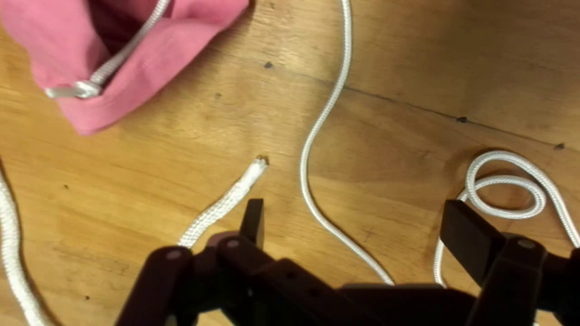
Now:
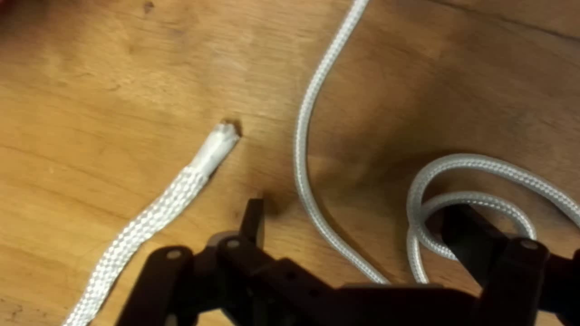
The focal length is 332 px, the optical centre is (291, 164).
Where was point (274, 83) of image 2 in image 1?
[288, 136]
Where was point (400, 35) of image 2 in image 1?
[357, 112]
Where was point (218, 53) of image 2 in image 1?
[256, 120]
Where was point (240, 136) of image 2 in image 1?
[268, 165]
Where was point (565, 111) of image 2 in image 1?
[449, 153]
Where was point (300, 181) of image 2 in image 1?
[303, 191]
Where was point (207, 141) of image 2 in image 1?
[249, 167]
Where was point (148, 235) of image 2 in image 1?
[213, 221]
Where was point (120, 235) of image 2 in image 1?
[197, 221]
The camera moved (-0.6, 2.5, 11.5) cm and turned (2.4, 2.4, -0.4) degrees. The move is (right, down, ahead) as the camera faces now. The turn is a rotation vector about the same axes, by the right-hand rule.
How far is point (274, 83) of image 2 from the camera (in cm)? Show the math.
Match in image 1: (288, 136)
Lens distortion: small
Without the rotation = (288, 136) rotated by (-2.4, -2.4, 0.4) degrees = (274, 150)
Shift in y = 150 - 83 = 67 px
Pixels from centre = 150 - 164 = -14 px
Depth = (focal length * move down - pixels from centre * move ahead) / shift = (332 * 2.5 - (-14) * 11.5) / 67 = (830 - (-161)) / 67 = 991 / 67 = 14.8 cm
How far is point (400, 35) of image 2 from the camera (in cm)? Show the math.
Match in image 1: (357, 112)
Lens distortion: small
Without the rotation = (357, 112) rotated by (-2.4, -2.4, 0.4) degrees = (343, 127)
Shift in y = 127 - 35 = 92 px
Pixels from centre = 127 - 164 = -37 px
Depth = (focal length * move down - pixels from centre * move ahead) / shift = (332 * 2.5 - (-37) * 11.5) / 92 = (830 - (-425.5)) / 92 = 1255.5 / 92 = 13.6 cm
